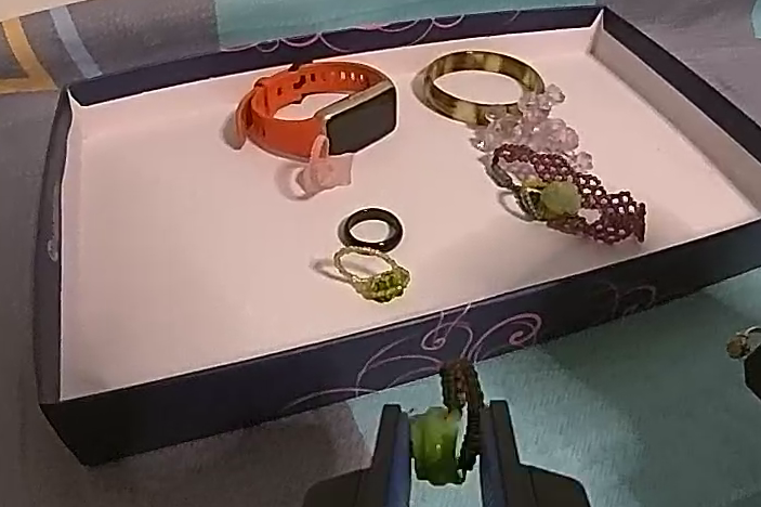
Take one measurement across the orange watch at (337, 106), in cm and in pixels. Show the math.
True span ≈ 7.1 cm
Endpoints: (236, 121), (395, 99)
Span in pixels = √((395 - 236)² + (121 - 99)²) = 161 px
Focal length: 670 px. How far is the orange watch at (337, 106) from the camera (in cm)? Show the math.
Depth = focal length · true span / span in pixels = 670 · 7.1 / 161 = 29.5 cm
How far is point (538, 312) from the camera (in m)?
0.206
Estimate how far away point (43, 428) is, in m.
0.178
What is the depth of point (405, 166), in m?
0.284
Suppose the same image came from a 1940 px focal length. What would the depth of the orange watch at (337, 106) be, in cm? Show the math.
Depth = focal length · true span / span in pixels = 1940 · 7.1 / 161 = 85.6 cm
